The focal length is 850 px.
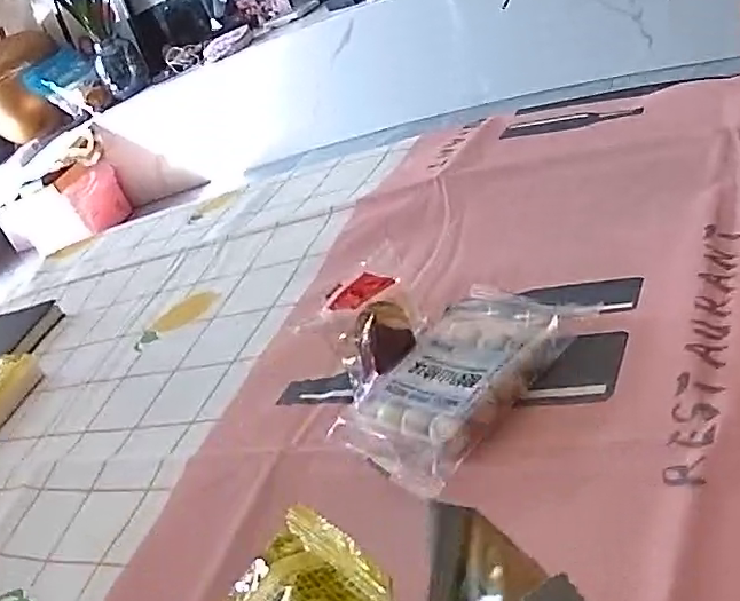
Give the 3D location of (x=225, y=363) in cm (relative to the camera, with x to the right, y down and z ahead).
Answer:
(-8.3, 3.4, 48.9)

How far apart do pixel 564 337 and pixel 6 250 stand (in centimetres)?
278.2

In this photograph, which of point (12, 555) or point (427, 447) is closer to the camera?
point (427, 447)

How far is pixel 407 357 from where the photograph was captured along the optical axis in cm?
37.3

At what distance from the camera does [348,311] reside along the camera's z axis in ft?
1.252

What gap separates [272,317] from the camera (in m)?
0.507

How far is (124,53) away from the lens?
228.6cm

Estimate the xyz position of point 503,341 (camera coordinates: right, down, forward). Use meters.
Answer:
(0.055, 0.017, 0.354)

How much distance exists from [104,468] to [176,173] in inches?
76.52

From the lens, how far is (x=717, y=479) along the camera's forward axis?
26.2 centimetres

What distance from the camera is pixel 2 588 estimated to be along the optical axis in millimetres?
409

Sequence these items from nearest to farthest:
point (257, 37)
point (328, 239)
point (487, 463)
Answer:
point (487, 463) < point (328, 239) < point (257, 37)

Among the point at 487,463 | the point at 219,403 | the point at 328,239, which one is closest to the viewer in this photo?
the point at 487,463

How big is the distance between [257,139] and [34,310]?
1498mm

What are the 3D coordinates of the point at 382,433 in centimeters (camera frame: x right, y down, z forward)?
(0.5, 5.3, 34.5)

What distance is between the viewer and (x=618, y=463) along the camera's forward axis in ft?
0.950

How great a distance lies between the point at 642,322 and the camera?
1.154ft

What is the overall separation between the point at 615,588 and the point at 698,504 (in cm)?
4.1

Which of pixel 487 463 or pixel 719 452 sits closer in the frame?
pixel 719 452

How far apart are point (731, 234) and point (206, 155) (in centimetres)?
199.2

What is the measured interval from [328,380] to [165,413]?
0.111 metres

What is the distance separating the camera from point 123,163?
234.5cm
